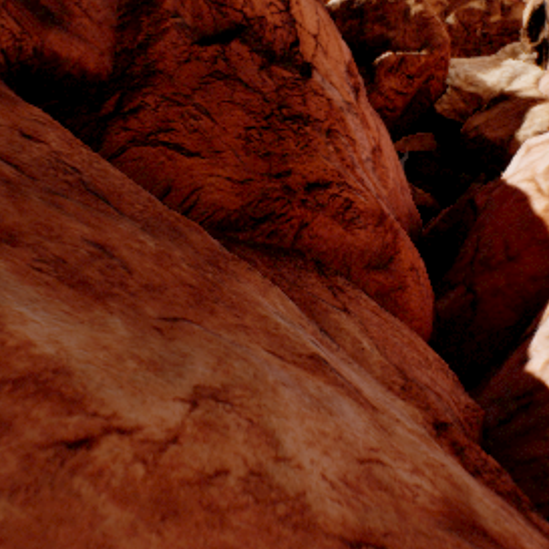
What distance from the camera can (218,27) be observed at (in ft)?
61.4

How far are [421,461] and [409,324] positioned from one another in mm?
7645

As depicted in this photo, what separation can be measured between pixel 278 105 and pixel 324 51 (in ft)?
21.1

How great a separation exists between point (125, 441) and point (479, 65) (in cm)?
4579

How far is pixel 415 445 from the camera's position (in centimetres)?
793

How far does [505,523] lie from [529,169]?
14.6 m

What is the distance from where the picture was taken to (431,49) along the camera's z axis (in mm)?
37952

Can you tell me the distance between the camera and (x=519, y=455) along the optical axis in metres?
12.3

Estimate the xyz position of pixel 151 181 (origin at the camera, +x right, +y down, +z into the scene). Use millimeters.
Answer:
(-2573, -2086, 13995)

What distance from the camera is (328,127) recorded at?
18.2m

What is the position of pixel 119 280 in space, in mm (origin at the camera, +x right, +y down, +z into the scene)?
(-1576, -16, 7073)

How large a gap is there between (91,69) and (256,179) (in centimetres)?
460

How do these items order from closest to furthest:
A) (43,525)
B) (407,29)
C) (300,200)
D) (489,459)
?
1. (43,525)
2. (489,459)
3. (300,200)
4. (407,29)

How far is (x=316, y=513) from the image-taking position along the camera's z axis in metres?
5.68

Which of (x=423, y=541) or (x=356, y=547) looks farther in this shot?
(x=423, y=541)

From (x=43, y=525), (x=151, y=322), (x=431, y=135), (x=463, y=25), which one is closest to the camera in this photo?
(x=43, y=525)

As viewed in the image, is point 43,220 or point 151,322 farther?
point 43,220

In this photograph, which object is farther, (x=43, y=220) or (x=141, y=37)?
(x=141, y=37)

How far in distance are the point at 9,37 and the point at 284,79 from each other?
8595 millimetres

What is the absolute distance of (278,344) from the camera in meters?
7.72

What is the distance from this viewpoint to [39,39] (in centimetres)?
1307

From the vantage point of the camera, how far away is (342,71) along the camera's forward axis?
22.9 meters

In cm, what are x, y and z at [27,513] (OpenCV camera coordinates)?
(-143, 134, 438)
